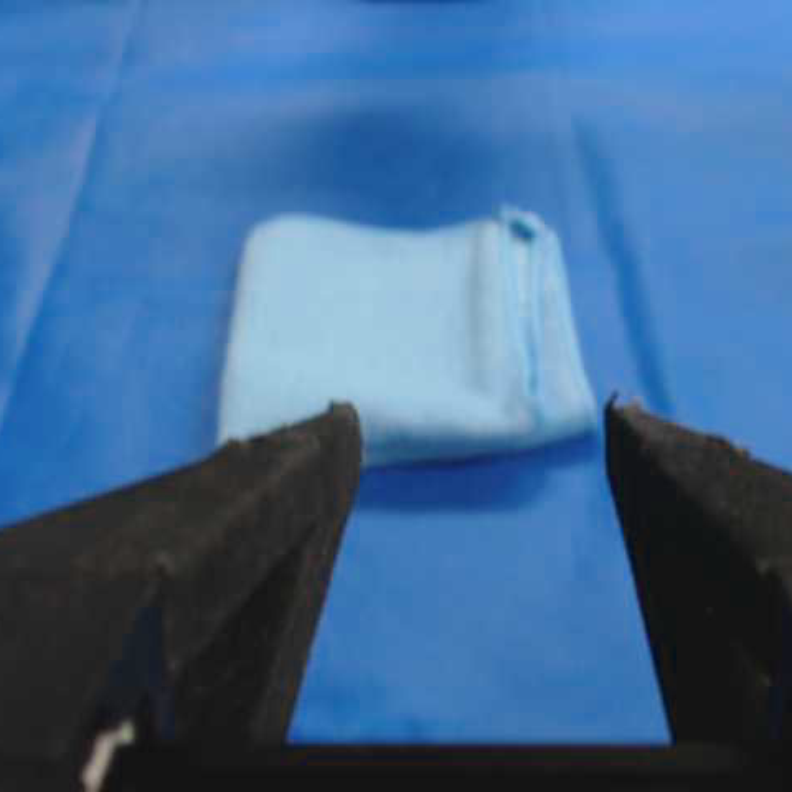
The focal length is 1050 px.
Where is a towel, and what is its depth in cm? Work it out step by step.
Position in the image: (396, 339)
Edges: (226, 343), (576, 335)
Span in pixels = sqrt((576 - 226)^2 + (343 - 335)^2) = 350 px
Actual span ≈ 15.4 cm
Distance from the camera = focal length * actual span / span in pixels = 1050 * 15.4 / 350 = 46.2 cm
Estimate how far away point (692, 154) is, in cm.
56.3
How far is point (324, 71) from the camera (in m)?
0.641
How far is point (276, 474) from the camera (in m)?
0.123
